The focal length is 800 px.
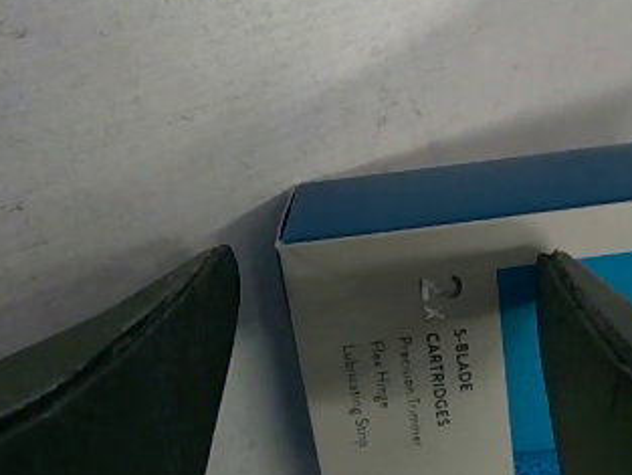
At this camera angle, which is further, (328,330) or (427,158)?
(427,158)

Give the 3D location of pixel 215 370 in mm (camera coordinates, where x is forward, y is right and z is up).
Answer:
(138, -16, -22)

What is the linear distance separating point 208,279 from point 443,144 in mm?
100

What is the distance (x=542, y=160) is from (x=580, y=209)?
32mm

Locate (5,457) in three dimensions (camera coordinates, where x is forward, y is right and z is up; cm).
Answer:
(7.0, -2.5, -1.8)

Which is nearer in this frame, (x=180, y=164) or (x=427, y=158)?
(x=180, y=164)

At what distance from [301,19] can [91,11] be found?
0.048m

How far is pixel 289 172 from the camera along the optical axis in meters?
0.180

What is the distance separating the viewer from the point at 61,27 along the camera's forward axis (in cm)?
14.1

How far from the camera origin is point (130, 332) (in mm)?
105

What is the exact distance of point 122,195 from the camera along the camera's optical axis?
0.509ft

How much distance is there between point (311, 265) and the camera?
15.5 cm

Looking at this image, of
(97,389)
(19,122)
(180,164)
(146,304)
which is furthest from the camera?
(180,164)

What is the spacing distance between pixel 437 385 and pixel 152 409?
0.073 m

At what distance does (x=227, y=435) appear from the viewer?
184 mm

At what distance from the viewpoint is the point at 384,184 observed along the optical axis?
175 mm

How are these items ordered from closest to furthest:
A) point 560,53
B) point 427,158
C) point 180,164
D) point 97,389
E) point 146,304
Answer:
point 97,389, point 146,304, point 180,164, point 427,158, point 560,53

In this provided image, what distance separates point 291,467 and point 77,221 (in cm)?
8.4

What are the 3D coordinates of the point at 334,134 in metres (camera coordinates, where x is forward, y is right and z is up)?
(0.186, 0.005, 0.024)

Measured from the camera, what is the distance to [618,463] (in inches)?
3.61

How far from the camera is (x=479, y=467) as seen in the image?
0.170m

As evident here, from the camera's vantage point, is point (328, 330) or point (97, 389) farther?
point (328, 330)
